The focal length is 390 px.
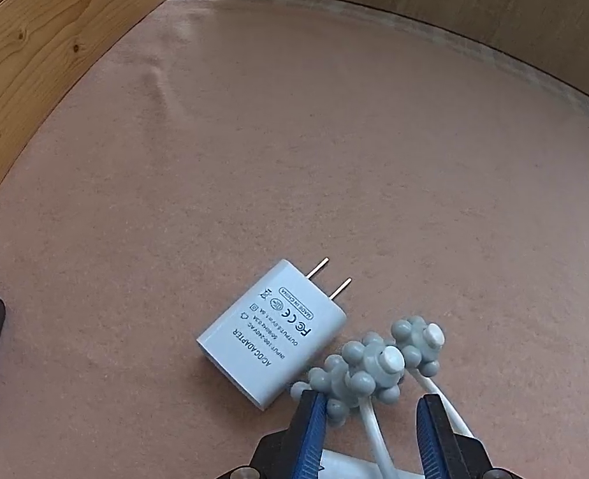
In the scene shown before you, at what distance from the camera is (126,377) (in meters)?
0.144

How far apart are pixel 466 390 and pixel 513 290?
2.45 inches

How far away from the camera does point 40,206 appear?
0.182 meters

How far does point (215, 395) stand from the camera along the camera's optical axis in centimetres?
14.3

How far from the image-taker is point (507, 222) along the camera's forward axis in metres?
0.200

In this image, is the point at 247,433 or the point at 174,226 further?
the point at 174,226

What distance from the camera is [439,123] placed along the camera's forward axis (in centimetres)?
23.7

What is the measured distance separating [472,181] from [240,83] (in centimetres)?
15.7

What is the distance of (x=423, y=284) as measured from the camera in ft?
0.574

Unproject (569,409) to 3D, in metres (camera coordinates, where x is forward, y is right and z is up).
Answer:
(0.144, 0.134, -0.082)

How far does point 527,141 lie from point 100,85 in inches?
11.92

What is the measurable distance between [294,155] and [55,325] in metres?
0.146

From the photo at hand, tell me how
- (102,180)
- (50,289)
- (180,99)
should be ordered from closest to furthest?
(50,289), (102,180), (180,99)

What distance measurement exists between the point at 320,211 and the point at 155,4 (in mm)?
268

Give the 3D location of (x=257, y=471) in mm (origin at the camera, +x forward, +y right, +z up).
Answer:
(74, -10, -49)

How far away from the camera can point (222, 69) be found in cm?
24.6

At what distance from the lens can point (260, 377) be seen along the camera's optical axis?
0.127m

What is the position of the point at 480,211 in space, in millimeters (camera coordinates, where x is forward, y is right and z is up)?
(202, 103, 18)

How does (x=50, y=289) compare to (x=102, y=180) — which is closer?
(x=50, y=289)

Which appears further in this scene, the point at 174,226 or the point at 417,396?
the point at 174,226

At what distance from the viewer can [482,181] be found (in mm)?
214

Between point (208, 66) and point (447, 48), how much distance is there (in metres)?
0.200

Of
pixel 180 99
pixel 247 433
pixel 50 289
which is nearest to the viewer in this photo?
pixel 247 433
